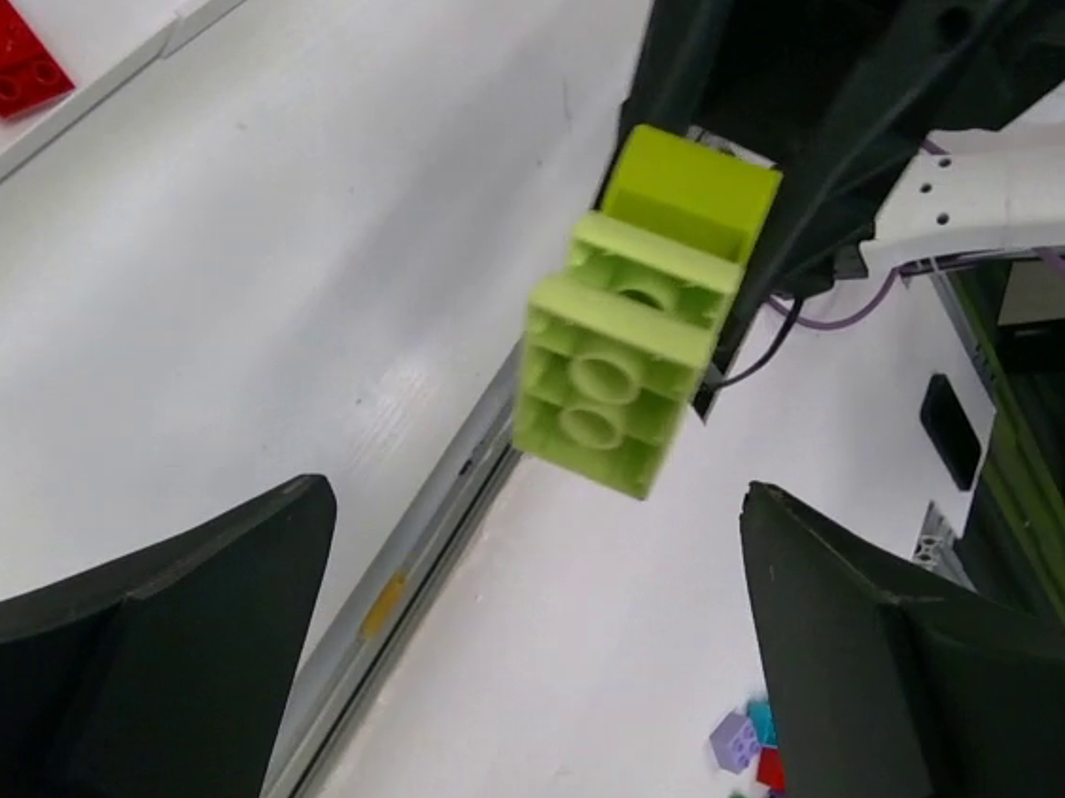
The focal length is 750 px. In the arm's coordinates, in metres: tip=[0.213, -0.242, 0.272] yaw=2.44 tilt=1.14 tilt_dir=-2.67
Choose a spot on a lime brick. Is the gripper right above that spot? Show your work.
Lime brick: pixel (681, 190)
Where the gripper would land: (192, 490)
Gap right in the picture ~ 0.023 m
Gap up in the picture ~ 0.063 m
Picture right, in the arm's axes = (cos(yaw), sin(yaw)) = (cos(2.44), sin(2.44)) = (-0.764, 0.645)
Picture up, in the arm's axes = (-sin(yaw), cos(yaw)) = (-0.645, -0.764)
Move = gap right * picture right + gap up * picture up = 0.023 * (-0.764, 0.645) + 0.063 * (-0.645, -0.764) = (-0.058, -0.033) m
New position = tip + move = (0.213, -0.242) + (-0.058, -0.033) = (0.155, -0.275) m
Distance to move = sqrt((-0.058)**2 + (-0.033)**2) = 0.067 m
Lined up (within 0.02 m)? 0.067 >= 0.02, so no
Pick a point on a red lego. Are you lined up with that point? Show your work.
Red lego: pixel (4, 67)
Where the gripper would land: (192, 490)
Gap right in the picture ~ -0.086 m
Gap up in the picture ~ 0.165 m
Picture right, in the arm's axes = (cos(yaw), sin(yaw)) = (cos(2.44), sin(2.44)) = (-0.764, 0.645)
Picture up, in the arm's axes = (-sin(yaw), cos(yaw)) = (-0.645, -0.764)
Move = gap right * picture right + gap up * picture up = -0.086 * (-0.764, 0.645) + 0.165 * (-0.645, -0.764) = (-0.041, -0.182) m
New position = tip + move = (0.213, -0.242) + (-0.041, -0.182) = (0.172, -0.424) m
Distance to move = sqrt((-0.041)**2 + (-0.182)**2) = 0.187 m
Lined up (within 0.02 m)? 0.187 >= 0.02, so no
